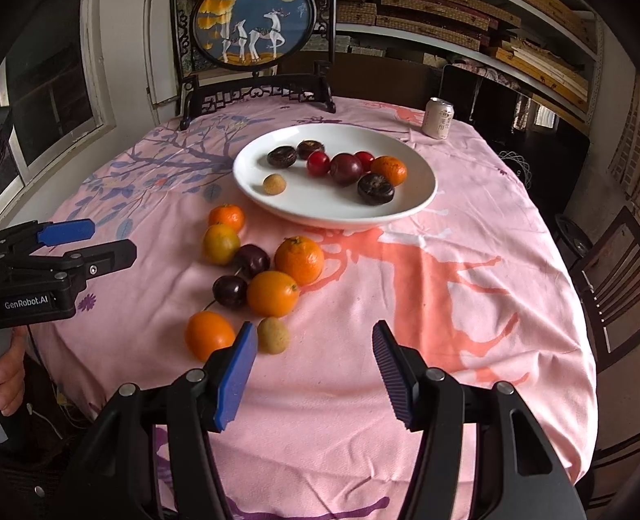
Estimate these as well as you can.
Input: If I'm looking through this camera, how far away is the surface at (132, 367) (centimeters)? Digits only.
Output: 14.2
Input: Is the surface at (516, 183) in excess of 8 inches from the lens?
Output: yes
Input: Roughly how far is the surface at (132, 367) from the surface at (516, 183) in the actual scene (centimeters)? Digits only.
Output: 61.6
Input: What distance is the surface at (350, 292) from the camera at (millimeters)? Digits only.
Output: 207
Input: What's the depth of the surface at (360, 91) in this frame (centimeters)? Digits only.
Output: 104.1
